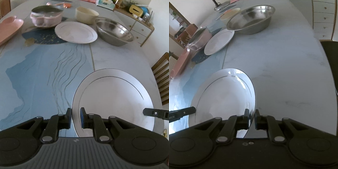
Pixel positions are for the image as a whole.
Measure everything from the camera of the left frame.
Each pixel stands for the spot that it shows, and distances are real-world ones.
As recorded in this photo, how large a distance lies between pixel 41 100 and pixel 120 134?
0.173 metres

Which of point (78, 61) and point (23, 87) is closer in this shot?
point (23, 87)

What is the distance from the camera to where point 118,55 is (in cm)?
33.8

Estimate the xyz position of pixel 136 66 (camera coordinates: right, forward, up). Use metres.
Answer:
(0.204, 0.340, 0.070)

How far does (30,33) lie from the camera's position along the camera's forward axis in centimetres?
27.9

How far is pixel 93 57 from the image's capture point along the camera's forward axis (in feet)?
0.961

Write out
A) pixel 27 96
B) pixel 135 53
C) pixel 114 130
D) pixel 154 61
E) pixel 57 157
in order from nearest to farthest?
pixel 57 157 < pixel 114 130 < pixel 27 96 < pixel 135 53 < pixel 154 61

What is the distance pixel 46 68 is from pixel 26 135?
200 millimetres

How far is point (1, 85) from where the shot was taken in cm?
17.2

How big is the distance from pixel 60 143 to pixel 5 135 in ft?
0.140

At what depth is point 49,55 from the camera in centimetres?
25.1

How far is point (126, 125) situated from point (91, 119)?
38 millimetres

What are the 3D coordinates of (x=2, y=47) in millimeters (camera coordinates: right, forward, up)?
(-269, 220, 127)

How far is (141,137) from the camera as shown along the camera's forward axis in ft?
0.180

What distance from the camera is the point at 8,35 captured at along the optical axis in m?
0.249

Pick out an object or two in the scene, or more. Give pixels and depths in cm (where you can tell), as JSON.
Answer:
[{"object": "table", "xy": [35, 78], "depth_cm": 20.8}, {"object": "pink glass-lidded pot", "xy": [46, 17]}, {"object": "large white plate", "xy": [113, 99], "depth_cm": 20.2}, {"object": "dark round mat", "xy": [41, 37], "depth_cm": 28.0}, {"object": "wooden chair", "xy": [166, 78]}, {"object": "cream bowl", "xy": [86, 15], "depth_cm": 34.2}]

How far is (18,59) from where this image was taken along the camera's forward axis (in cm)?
21.7

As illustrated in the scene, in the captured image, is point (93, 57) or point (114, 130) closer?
point (114, 130)
